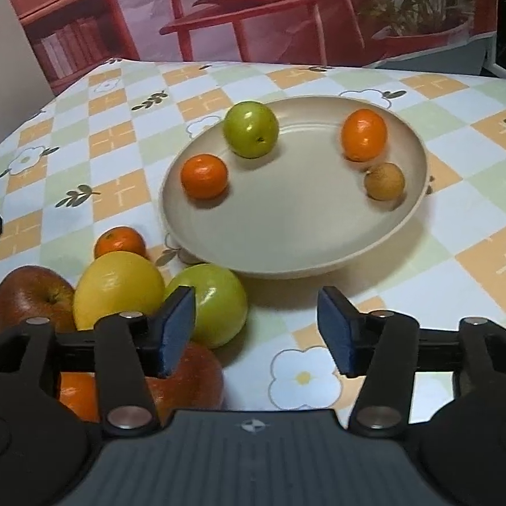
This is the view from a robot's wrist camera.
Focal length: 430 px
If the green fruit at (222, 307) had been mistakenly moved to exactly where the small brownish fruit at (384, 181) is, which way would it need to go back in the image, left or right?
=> Left.
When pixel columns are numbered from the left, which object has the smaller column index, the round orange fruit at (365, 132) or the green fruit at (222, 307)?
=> The green fruit.
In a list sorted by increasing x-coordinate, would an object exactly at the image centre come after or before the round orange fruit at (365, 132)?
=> Before.
